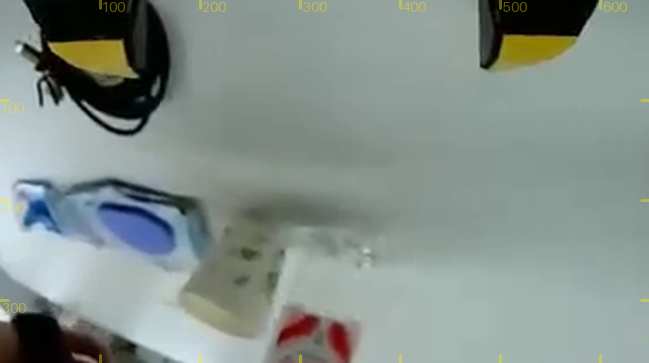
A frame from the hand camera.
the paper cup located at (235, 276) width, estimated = 0.054 m
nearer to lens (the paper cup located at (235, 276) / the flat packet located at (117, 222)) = the paper cup
